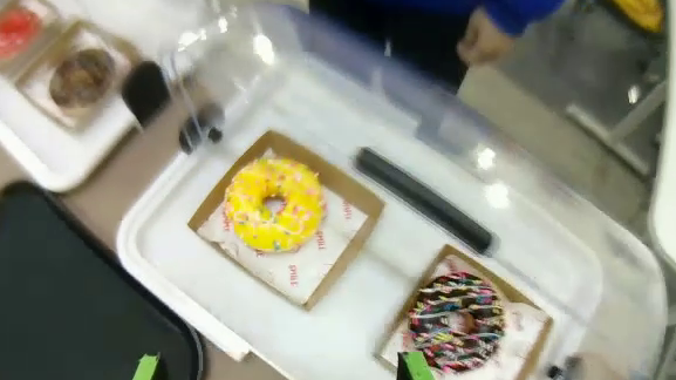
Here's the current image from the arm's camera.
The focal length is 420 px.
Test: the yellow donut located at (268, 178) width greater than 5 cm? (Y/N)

Y

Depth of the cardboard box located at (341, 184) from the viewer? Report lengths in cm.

Close to 41.4 cm.

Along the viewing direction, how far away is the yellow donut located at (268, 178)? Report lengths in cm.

39.4 cm, roughly.

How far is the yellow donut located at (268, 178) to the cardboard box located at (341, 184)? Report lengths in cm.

My estimate is 7.2 cm.

